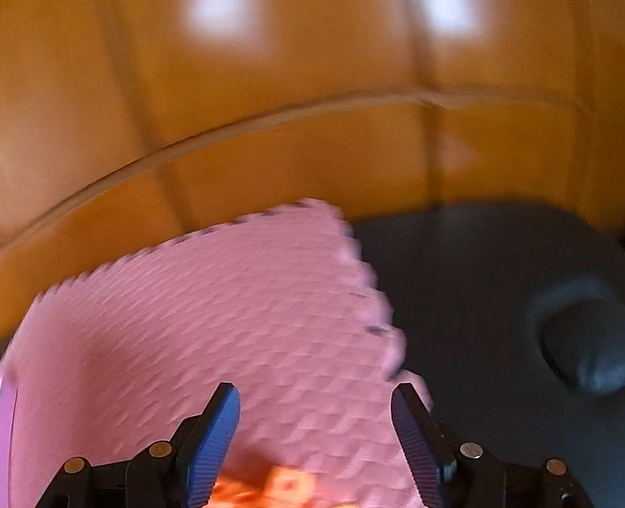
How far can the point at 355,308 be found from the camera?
0.265 meters

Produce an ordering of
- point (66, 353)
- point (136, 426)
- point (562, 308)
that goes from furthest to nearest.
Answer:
1. point (66, 353)
2. point (562, 308)
3. point (136, 426)

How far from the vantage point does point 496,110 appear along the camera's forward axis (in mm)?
405

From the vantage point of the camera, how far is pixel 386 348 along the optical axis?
22.4cm

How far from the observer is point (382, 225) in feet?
1.336

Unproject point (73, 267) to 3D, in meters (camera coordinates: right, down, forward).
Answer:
(-0.425, 0.005, 0.438)

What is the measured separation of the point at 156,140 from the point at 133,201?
3.99 inches

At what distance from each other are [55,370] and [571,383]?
546 mm

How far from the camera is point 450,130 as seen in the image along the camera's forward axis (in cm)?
42.1

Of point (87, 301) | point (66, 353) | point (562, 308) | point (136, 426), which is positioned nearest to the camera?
point (136, 426)

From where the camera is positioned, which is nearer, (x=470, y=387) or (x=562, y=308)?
(x=470, y=387)

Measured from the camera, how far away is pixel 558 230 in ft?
1.134

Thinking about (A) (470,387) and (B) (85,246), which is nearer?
(A) (470,387)

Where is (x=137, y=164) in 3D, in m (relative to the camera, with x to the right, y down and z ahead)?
(-0.246, -0.137, 0.382)

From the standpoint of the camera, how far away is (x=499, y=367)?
0.210 meters

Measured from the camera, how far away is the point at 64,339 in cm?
30.9

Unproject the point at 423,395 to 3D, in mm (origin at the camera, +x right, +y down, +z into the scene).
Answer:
(76, 94, 186)

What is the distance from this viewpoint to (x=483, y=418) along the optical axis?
0.173 metres

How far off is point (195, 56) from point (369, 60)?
223mm

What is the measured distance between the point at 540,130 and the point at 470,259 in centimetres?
35.1

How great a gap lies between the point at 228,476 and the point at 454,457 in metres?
0.161

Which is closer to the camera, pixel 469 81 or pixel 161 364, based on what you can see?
pixel 161 364

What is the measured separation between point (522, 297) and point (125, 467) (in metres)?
0.343
